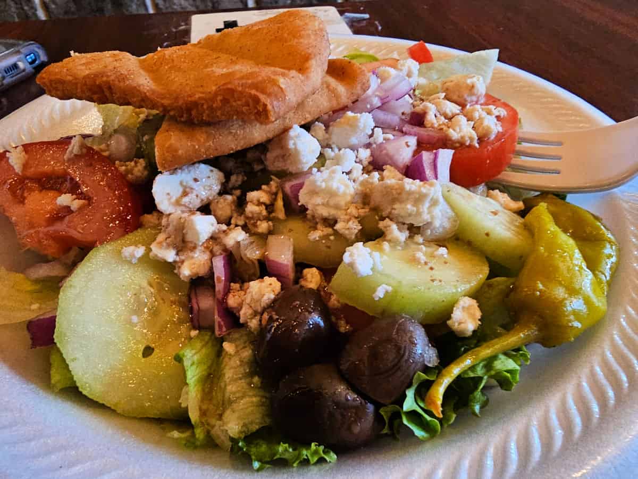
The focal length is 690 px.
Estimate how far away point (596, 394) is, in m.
0.175
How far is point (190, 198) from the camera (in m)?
0.204
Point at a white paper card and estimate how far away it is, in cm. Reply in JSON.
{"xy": [255, 15], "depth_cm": 41.7}
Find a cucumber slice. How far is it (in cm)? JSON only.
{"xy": [126, 329], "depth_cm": 19.6}
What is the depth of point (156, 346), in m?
0.196
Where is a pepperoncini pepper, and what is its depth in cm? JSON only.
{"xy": [547, 291], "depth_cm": 18.3}
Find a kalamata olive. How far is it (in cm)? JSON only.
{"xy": [322, 409], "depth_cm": 17.0}
